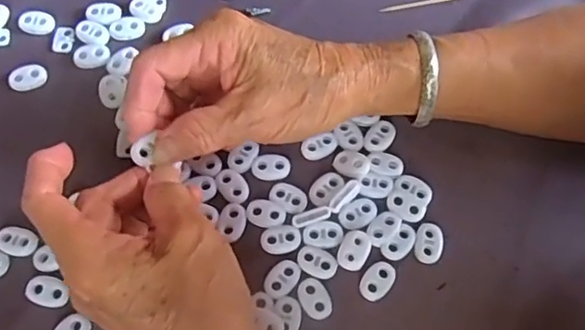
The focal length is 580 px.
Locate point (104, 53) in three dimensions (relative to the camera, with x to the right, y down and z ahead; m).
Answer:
(-0.120, -0.071, 0.369)

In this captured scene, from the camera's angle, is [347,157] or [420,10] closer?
[347,157]

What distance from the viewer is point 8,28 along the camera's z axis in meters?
0.378

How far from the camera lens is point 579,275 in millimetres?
324

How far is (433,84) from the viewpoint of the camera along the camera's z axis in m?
0.307

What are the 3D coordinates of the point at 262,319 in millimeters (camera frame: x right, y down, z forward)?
(-16, 81, 302)

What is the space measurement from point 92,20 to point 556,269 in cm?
32.3

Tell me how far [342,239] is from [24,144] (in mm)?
197

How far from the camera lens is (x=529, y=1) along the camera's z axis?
39.9 cm

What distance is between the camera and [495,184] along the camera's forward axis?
0.341 metres

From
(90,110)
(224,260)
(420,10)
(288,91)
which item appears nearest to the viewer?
(224,260)

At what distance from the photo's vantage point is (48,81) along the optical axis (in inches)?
14.30

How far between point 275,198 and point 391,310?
0.089 meters

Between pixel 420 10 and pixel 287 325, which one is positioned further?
pixel 420 10

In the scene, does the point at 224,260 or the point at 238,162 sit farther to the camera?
the point at 238,162

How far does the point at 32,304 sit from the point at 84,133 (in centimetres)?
10.3

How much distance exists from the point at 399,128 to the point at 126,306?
0.621 feet

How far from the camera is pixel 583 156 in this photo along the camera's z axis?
13.80 inches

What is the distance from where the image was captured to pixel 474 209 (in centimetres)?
33.3

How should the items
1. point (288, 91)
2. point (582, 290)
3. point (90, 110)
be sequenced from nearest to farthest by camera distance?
point (288, 91)
point (582, 290)
point (90, 110)

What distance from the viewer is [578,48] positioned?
0.307 m

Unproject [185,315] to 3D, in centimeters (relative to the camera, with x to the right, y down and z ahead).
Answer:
(-4.5, 6.3, 24.1)

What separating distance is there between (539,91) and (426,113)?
63mm
